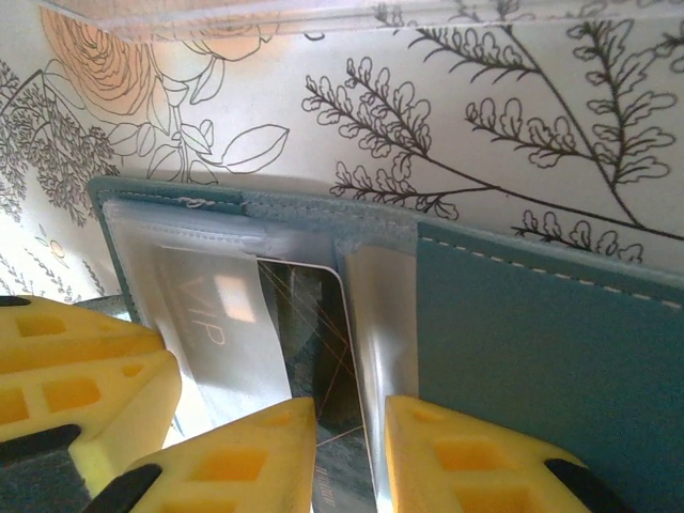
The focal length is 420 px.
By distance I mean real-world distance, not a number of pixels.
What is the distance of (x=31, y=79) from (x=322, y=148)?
9.5 centimetres

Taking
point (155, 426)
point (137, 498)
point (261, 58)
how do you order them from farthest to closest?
point (155, 426) → point (261, 58) → point (137, 498)

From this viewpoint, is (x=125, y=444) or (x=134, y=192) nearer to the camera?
(x=125, y=444)

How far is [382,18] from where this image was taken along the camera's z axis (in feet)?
0.209

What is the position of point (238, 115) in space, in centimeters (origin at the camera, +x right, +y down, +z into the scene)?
(-2.2, -2.9, 8.6)

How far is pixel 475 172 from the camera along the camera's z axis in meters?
0.067

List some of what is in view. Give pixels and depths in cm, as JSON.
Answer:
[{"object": "dark credit card", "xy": [309, 331], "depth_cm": 9.1}, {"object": "teal cover", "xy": [535, 342], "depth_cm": 6.7}]

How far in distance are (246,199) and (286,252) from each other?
1.6 centimetres

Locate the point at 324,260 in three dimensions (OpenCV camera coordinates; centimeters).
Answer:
(-0.4, 0.1, 8.2)

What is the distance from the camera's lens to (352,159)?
77mm

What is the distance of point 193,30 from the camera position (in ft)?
0.264

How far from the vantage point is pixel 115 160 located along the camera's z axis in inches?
4.42

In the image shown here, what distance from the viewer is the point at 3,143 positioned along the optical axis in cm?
13.8

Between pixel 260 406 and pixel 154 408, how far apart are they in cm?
2.7

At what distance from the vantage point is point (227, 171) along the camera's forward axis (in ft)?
0.309

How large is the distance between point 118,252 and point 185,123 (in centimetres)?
4.4

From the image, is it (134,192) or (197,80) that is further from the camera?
(134,192)

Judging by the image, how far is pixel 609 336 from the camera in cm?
6.0
